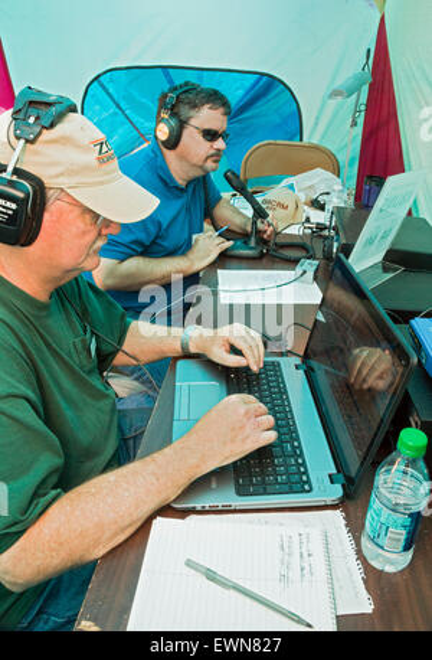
**Question:** Length of the ballpoint pen at (245, 591) (longest side) (millimetres)?
**Answer:** Around 152 mm.

**Question:** Hey, which is nearer the camera, the spiral notebook or the microphone at (258, 212)?
**Answer:** The spiral notebook.

**Question:** Depth to the ballpoint pen at (245, 591), please. I need it in millimetres.
**Answer:** Around 576 mm.

**Question:** Please check if the microphone at (258, 212)'s width goes beyond 60 mm. Return a boolean.
**Answer:** True

